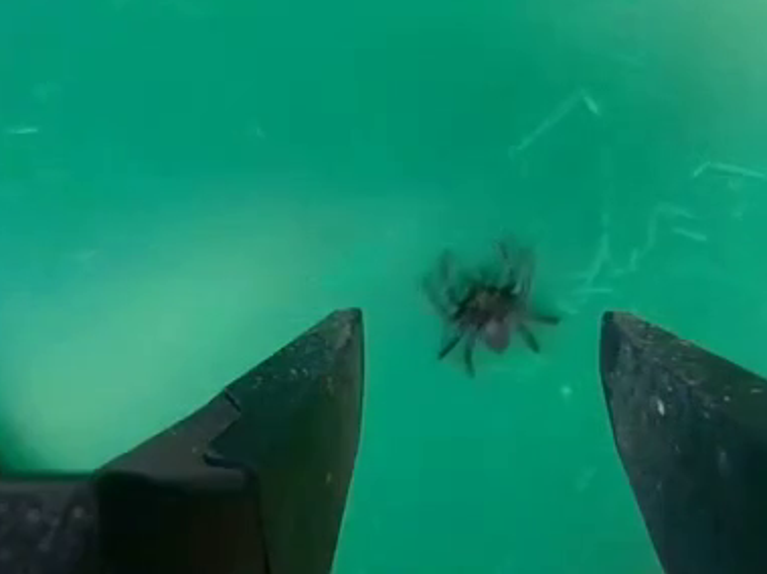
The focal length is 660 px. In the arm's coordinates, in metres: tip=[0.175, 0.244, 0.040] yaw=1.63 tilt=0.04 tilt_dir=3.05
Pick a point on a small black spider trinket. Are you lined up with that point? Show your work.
Small black spider trinket: pixel (484, 300)
Spot straight below the gripper: (467, 250)
Error right in the picture ≈ 0.004 m
Error up in the picture ≈ -0.013 m
Picture right, in the arm's axes = (cos(yaw), sin(yaw)) = (cos(1.63), sin(1.63)) = (-0.059, 0.998)
Picture up, in the arm's axes = (-sin(yaw), cos(yaw)) = (-0.998, -0.059)
Move = error right * picture right + error up * picture up = 0.004 * (-0.059, 0.998) + (-0.013) * (-0.998, -0.059) = (0.013, 0.005) m
Target = tip + move = (0.175, 0.244) + (0.013, 0.005) = (0.188, 0.249) m
Distance to move = sqrt(0.013^2 + 0.005^2) = 0.014 m
Lined up (within 0.02 m)? 0.014 < 0.02, so yes
